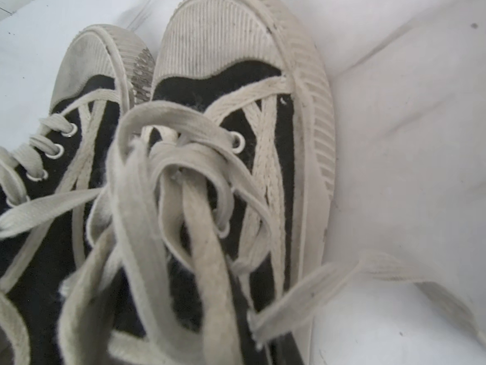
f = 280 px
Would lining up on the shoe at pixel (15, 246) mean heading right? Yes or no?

No

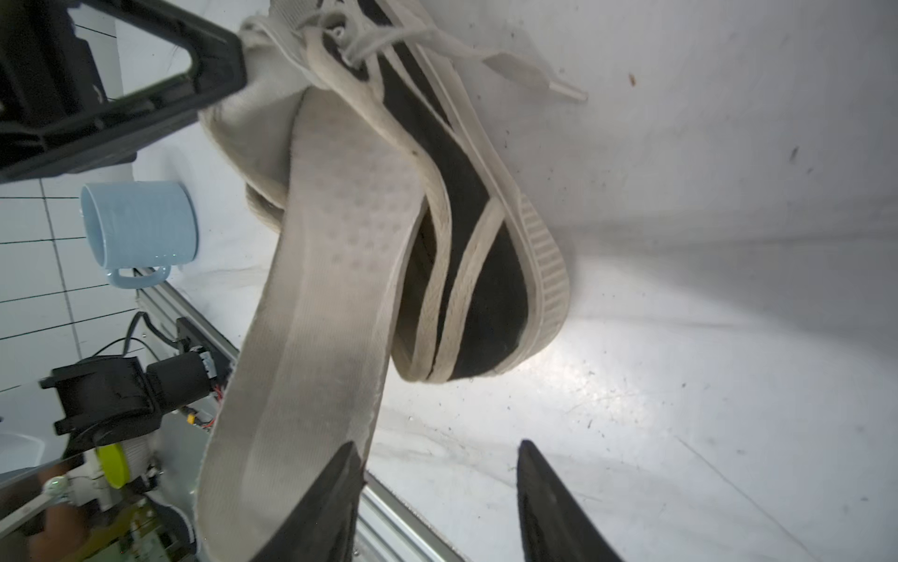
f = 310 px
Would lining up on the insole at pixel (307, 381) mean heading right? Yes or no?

No

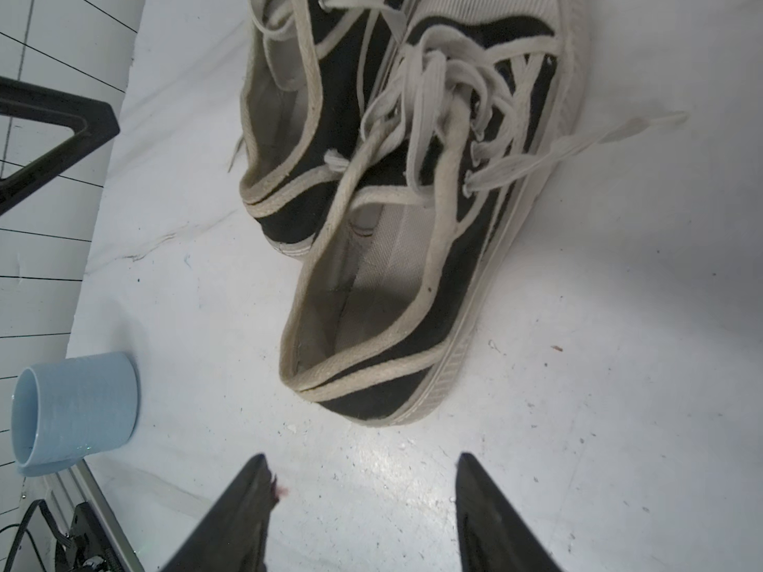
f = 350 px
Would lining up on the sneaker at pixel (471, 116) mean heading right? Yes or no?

Yes

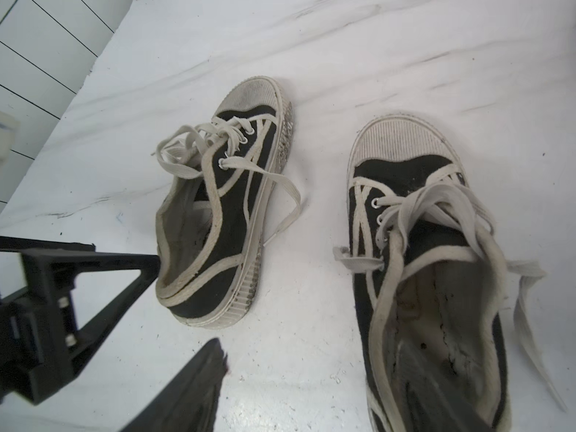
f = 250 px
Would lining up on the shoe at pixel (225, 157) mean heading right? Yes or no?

No

